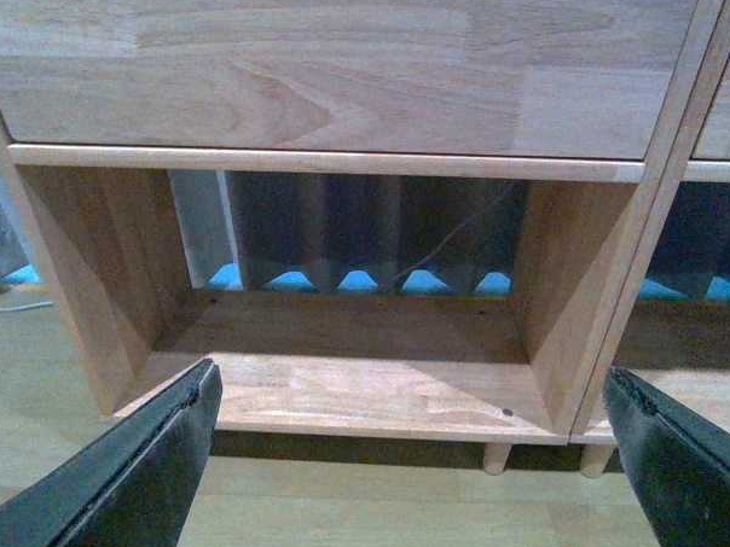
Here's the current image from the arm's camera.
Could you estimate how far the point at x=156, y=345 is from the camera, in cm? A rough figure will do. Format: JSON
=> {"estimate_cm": 69}
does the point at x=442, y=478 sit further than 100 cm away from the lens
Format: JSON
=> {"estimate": false}
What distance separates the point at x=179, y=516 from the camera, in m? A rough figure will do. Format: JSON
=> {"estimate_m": 0.08}
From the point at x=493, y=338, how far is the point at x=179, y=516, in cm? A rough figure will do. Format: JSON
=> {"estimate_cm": 68}
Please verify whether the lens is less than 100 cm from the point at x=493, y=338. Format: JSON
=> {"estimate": true}
